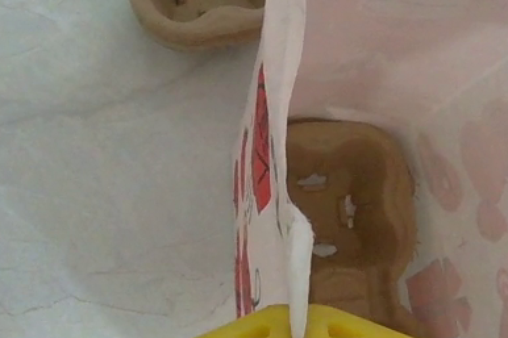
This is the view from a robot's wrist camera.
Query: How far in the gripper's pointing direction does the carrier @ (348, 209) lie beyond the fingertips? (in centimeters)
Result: 22.9 cm
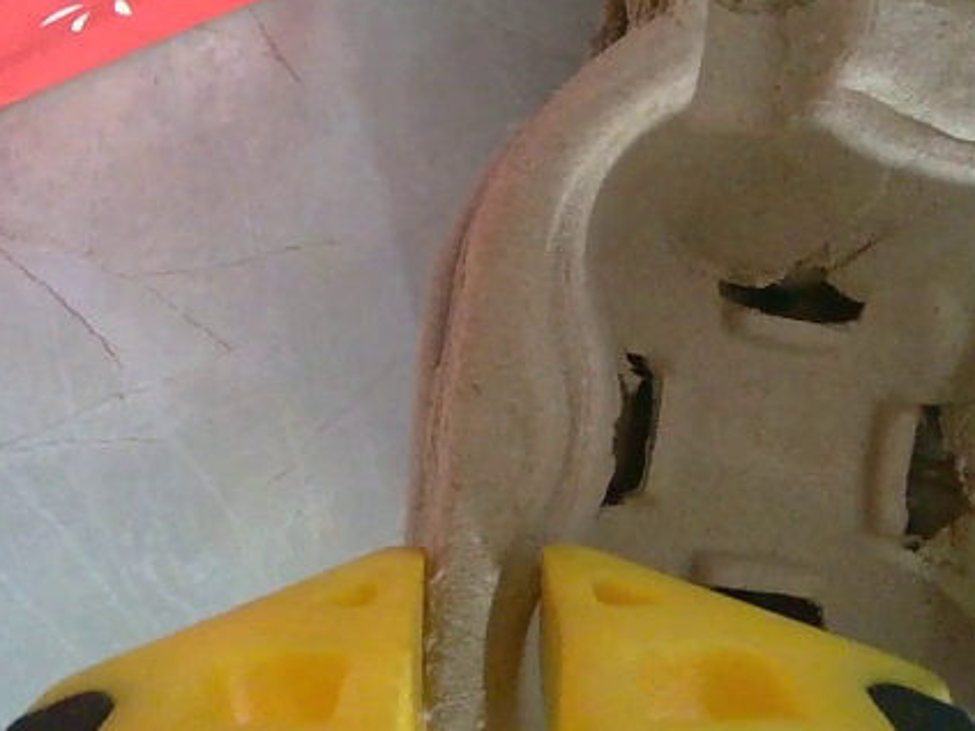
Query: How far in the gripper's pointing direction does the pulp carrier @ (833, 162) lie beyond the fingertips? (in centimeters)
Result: 3.5 cm
